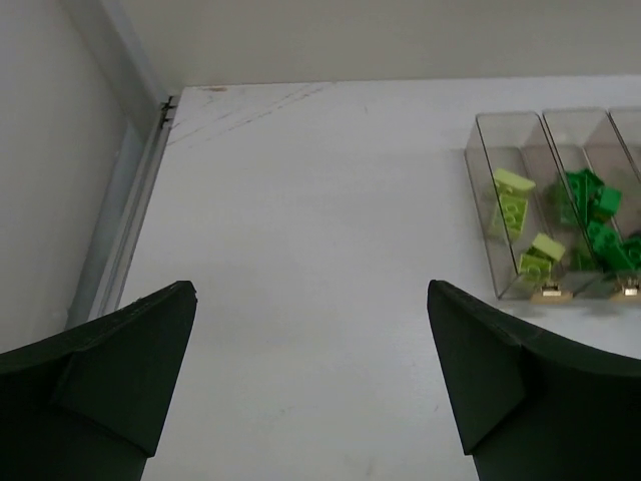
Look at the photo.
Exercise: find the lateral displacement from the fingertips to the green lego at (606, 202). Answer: right by 0.329 meters
